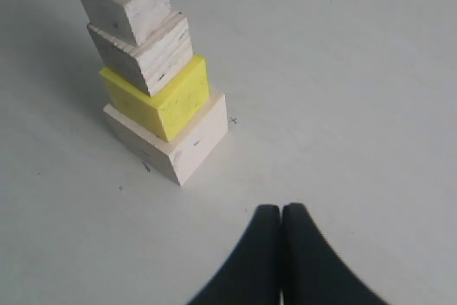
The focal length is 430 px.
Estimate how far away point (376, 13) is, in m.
0.58
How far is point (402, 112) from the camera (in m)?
0.51
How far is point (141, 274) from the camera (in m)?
0.41
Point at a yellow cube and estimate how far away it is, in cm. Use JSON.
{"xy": [164, 113], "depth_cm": 34.6}
